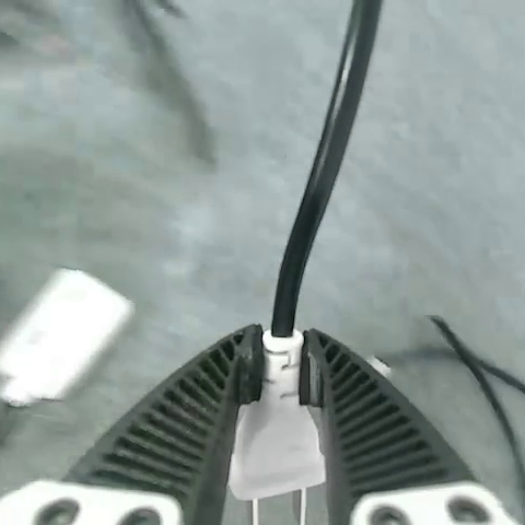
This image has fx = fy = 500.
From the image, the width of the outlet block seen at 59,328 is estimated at 0.039 m.
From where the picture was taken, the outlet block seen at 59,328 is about 0.223 m away.
